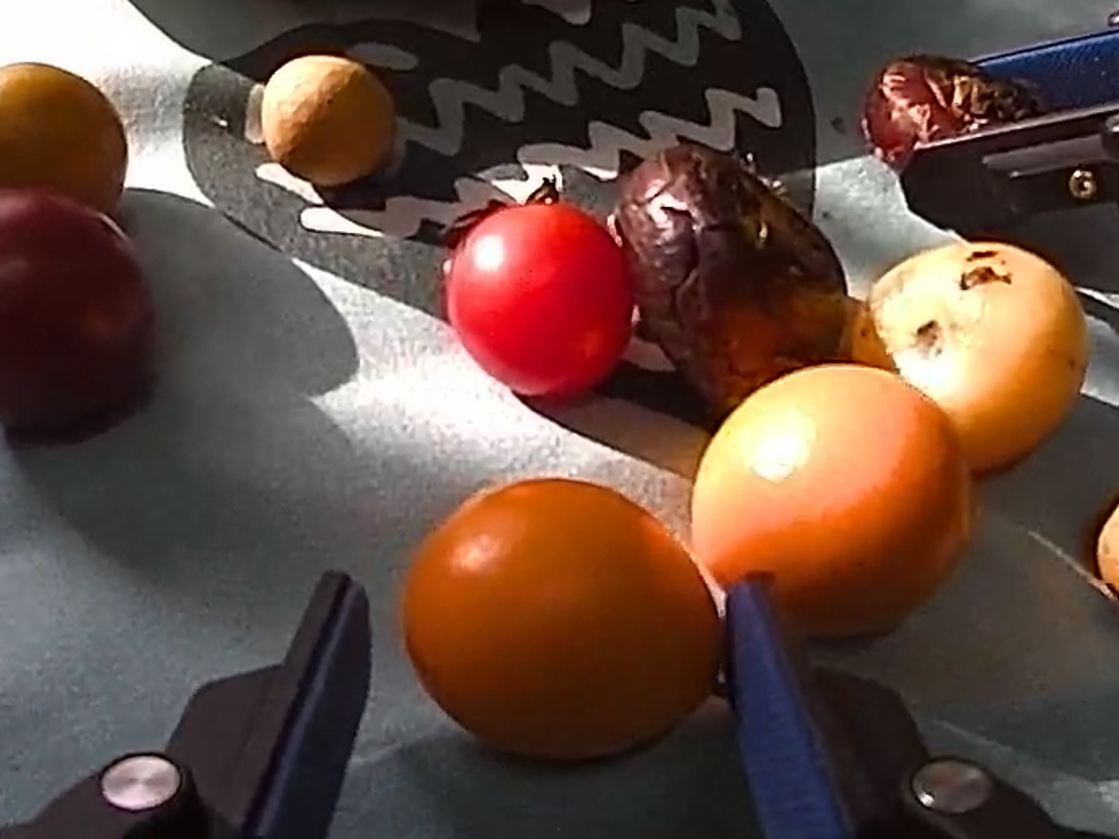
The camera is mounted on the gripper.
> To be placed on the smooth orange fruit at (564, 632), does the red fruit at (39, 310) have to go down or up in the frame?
down
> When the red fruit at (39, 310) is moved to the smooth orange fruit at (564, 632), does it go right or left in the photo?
right
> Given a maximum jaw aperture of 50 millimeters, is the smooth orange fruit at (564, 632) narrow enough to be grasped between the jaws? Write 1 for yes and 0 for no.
1
